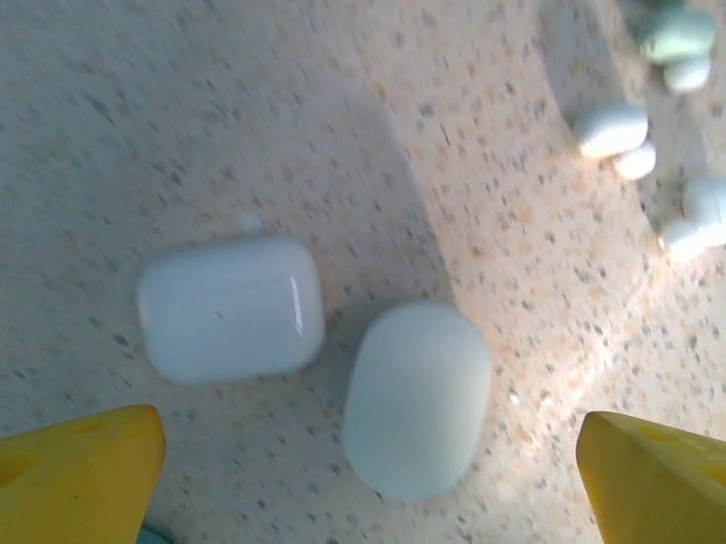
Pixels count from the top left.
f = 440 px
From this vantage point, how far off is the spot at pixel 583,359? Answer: Around 15.0 cm.
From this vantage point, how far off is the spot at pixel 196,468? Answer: Around 15.9 cm.
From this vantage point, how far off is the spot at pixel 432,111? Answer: Around 15.2 cm.
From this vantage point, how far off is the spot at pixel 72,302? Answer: Around 16.1 cm.
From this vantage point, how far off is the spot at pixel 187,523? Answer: Around 15.9 cm.
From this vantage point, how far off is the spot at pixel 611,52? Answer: Around 14.8 cm.
